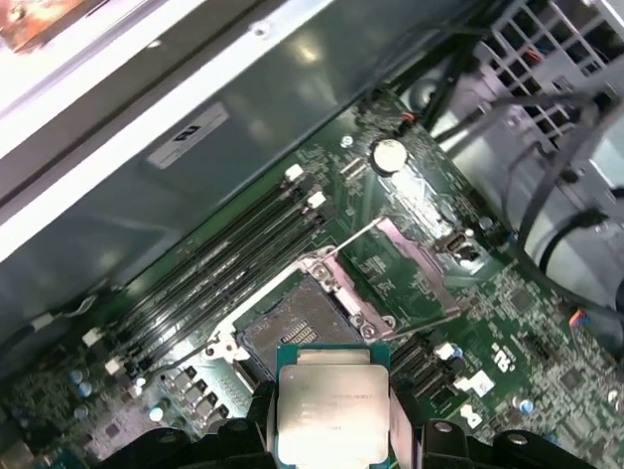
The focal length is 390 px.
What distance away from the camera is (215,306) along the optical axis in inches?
9.27

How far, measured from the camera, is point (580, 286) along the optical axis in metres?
0.262

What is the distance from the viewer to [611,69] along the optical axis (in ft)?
0.632

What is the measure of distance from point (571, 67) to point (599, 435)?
8.76 inches

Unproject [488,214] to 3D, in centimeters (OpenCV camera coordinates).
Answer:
(11.2, -1.3, 24.8)

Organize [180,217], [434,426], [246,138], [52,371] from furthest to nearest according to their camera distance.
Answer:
[52,371] → [180,217] → [246,138] → [434,426]

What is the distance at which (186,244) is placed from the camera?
0.240 meters

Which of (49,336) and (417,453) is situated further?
(49,336)

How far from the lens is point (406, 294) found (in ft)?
0.801

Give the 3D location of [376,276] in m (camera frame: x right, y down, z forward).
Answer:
(0.040, 0.026, 0.244)

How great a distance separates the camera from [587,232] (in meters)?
0.264

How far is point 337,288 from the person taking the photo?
0.774 feet

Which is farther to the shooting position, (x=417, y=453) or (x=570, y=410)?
(x=570, y=410)

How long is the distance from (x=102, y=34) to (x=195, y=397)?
244 millimetres

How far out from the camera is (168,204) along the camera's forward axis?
0.176 meters

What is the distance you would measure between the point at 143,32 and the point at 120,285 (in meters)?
0.168

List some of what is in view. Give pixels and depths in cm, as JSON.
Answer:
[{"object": "green motherboard", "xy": [510, 325], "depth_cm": 24.5}]

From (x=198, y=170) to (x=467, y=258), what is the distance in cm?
17.1
